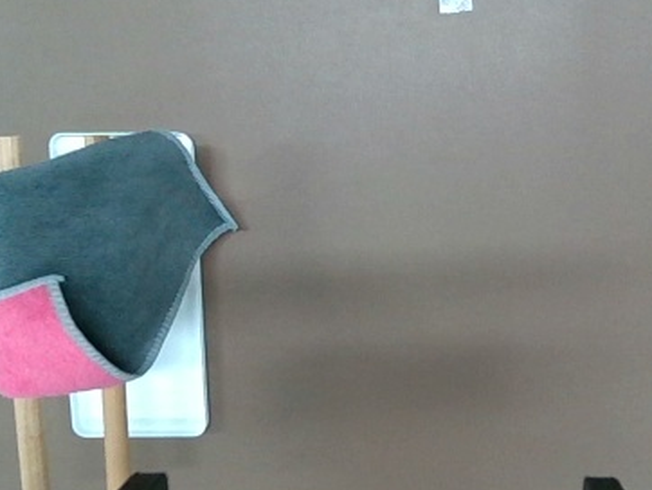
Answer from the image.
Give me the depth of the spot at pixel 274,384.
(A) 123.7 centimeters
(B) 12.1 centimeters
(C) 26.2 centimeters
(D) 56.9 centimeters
D
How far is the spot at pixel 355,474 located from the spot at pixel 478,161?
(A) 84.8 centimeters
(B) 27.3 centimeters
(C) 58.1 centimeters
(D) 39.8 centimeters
B
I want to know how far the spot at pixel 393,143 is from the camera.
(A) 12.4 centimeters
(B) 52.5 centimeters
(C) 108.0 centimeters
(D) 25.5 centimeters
B
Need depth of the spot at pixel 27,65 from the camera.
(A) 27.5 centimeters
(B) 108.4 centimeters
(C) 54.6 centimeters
C
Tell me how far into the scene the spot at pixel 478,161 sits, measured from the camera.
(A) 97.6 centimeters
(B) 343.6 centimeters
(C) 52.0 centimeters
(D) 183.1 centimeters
C
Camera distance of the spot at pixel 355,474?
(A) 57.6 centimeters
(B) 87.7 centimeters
A
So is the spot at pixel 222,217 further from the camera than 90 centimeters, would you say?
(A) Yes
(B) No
B
